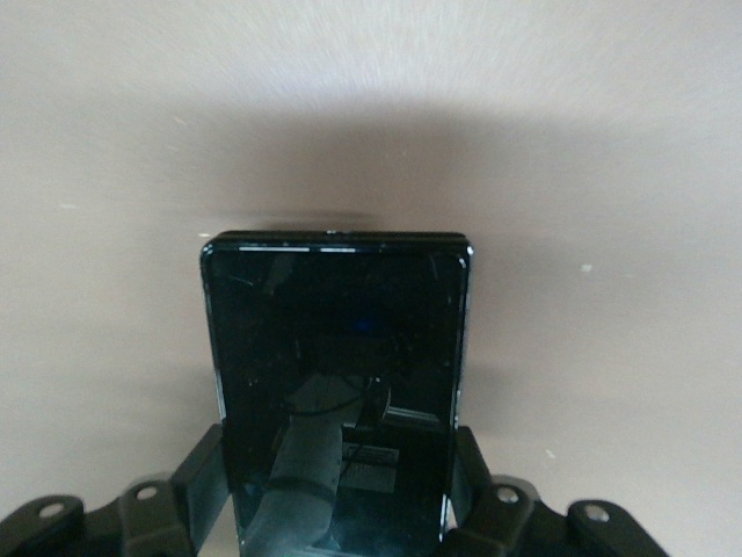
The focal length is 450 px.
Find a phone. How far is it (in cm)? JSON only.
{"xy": [336, 327], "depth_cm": 12.6}
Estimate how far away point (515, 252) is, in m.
0.151
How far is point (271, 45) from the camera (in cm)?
12.9
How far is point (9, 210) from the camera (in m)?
0.149
